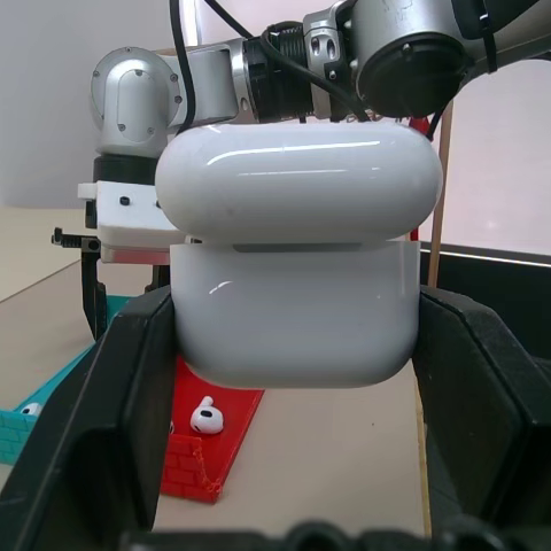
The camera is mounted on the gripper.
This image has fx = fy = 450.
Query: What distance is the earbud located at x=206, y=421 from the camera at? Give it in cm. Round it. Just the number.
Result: 23
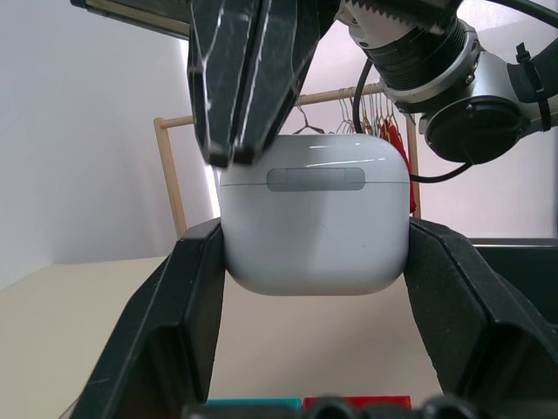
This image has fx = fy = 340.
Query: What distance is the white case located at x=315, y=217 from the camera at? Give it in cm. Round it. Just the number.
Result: 9
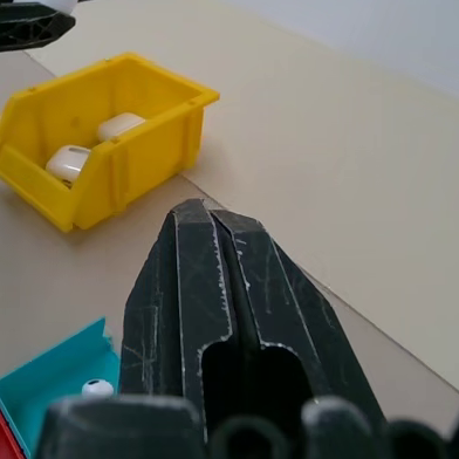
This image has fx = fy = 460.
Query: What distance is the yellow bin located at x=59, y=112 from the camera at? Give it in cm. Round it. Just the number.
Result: 42
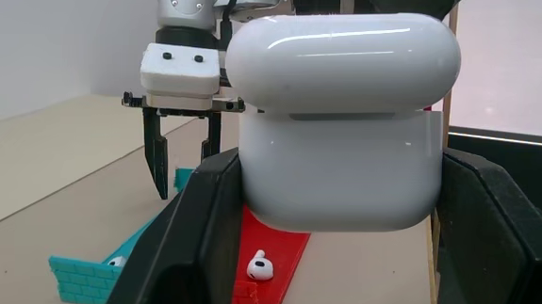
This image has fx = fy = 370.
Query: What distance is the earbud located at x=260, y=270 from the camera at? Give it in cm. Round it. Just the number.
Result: 24
